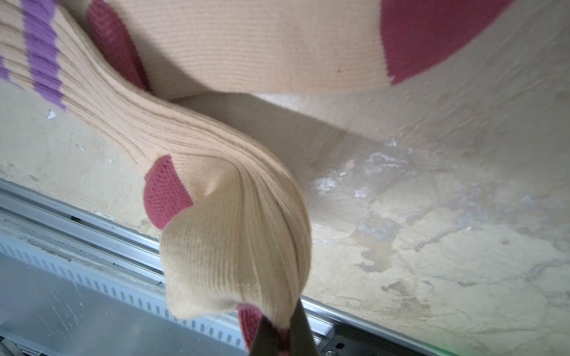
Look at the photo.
Is point 419,52 less than 20 cm out from the lens?

yep

What is the depth value of point 142,279? Answer in a sentence.

Looking through the camera, point 142,279 is about 23.0 cm away.

Point 142,279 from point 419,52, distance? Answer in a sentence.

The distance separating point 142,279 and point 419,52 is roughly 28.7 cm.

So how far away from us is point 483,159 in this picture? Answer in a sentence.

The camera is separated from point 483,159 by 10.7 cm.

distance from point 522,83 to point 272,29? Answer in a sentence.

The distance of point 522,83 from point 272,29 is about 10.3 cm.

